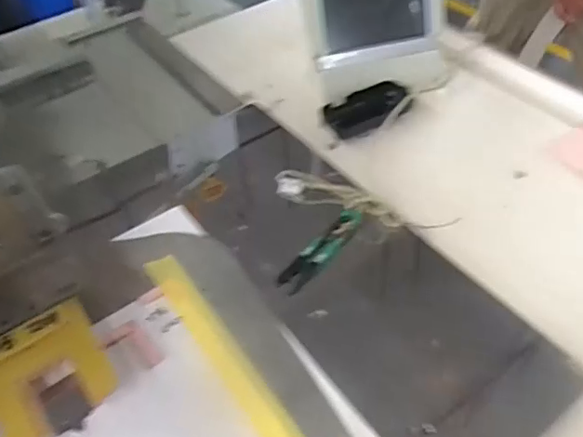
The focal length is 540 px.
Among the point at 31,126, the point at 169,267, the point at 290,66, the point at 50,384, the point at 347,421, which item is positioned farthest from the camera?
the point at 290,66

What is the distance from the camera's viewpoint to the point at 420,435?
1.202 feet

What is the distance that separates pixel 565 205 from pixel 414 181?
5.88 inches

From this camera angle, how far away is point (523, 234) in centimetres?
50.2

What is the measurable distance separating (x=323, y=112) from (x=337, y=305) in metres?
0.252

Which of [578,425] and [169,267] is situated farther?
[169,267]

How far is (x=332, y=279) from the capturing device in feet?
1.501

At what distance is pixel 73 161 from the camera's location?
572mm

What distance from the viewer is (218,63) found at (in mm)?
694

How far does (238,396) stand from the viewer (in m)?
0.392

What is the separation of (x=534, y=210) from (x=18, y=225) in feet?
1.509

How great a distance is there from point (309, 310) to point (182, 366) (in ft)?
0.351

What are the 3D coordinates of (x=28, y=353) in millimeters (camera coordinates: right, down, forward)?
(-195, 100, 409)

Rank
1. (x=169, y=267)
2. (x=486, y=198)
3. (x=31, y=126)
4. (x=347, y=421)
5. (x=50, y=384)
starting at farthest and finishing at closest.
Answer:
(x=31, y=126) → (x=486, y=198) → (x=169, y=267) → (x=50, y=384) → (x=347, y=421)

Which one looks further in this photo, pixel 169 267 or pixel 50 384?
pixel 169 267

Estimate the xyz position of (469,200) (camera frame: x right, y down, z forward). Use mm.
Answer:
(174, -18, 522)

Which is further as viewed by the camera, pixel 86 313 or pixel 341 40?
pixel 341 40

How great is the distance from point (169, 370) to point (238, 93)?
371mm

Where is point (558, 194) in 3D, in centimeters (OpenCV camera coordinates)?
(26.5, -2.4, 52.6)

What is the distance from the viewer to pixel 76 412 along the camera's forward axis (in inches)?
15.55

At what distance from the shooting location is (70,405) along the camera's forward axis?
0.399 metres

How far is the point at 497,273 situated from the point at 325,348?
0.176m

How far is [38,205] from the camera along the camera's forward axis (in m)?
0.435
